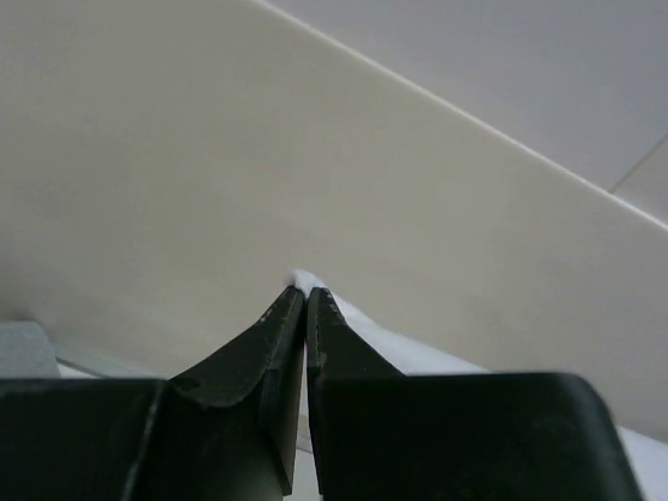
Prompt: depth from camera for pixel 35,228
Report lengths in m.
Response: 0.544

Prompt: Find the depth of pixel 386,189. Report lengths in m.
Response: 0.491

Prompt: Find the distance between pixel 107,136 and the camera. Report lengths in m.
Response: 0.472

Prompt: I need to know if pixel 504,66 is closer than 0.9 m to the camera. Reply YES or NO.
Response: YES

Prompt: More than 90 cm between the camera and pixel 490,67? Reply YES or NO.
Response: NO

